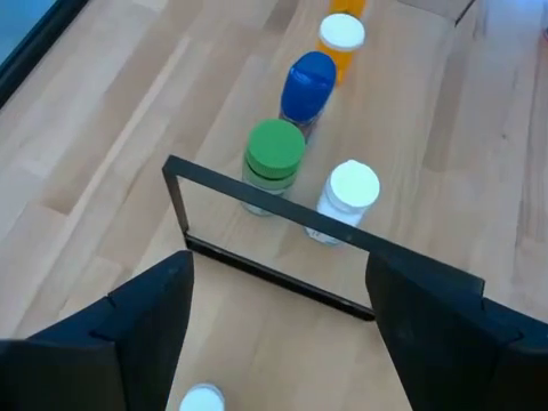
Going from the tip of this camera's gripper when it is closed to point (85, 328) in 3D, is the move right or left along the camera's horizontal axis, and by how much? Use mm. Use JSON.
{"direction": "left", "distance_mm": 34}

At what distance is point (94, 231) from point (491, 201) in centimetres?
45.6

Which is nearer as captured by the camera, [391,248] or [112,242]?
[391,248]

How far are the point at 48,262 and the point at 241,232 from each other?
0.200 m

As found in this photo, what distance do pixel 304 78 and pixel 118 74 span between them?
272 mm

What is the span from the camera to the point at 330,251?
357mm

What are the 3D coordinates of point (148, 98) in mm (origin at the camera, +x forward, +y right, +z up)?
(449, -156, 133)

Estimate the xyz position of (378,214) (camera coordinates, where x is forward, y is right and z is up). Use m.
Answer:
(0.382, 0.104, -0.009)

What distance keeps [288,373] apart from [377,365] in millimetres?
88

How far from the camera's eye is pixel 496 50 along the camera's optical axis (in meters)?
0.559

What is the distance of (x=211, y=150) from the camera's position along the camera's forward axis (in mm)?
432

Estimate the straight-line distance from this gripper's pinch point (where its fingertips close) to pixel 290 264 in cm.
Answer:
24.0

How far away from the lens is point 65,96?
433mm

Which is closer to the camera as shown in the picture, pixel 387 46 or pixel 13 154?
pixel 13 154

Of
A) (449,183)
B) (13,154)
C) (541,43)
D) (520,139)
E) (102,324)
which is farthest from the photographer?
(541,43)

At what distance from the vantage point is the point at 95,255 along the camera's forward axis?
36.7 centimetres

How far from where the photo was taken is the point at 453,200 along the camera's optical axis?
450 millimetres

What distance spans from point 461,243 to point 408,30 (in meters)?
0.277

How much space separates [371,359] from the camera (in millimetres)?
368

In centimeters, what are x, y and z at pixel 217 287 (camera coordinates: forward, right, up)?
(37.3, -5.8, -8.3)

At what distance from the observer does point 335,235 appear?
0.223m

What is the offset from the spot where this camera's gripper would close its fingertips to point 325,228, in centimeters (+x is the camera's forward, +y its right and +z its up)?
(11.2, 2.9, 0.6)

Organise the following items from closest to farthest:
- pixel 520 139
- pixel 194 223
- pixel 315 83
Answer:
pixel 315 83
pixel 194 223
pixel 520 139

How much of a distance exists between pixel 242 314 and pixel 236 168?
5.82 inches

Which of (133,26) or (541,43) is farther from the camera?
(541,43)

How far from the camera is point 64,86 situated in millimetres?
439

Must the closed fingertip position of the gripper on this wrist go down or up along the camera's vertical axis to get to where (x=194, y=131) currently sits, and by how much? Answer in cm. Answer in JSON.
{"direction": "up", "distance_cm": 10.9}
